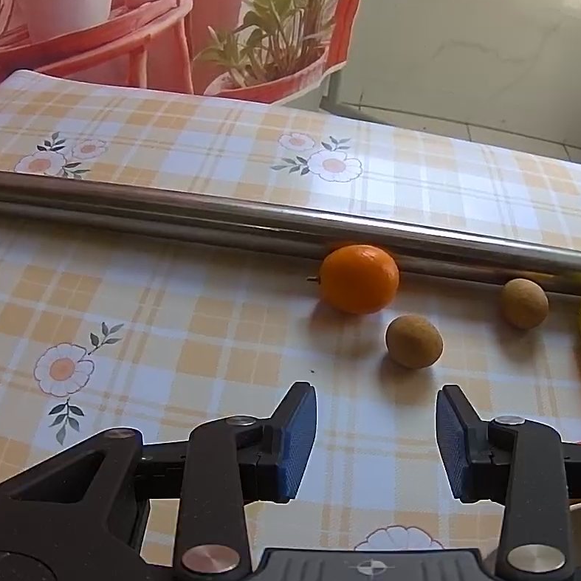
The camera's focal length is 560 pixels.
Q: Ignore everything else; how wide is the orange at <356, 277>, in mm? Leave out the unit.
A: 40
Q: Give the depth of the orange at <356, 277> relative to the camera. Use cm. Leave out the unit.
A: 27.4
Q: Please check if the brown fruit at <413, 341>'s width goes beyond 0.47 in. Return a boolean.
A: true
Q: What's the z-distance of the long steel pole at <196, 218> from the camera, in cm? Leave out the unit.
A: 29.2
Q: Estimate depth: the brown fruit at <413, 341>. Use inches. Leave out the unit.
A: 10.3
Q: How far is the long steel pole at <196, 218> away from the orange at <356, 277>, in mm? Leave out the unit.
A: 96
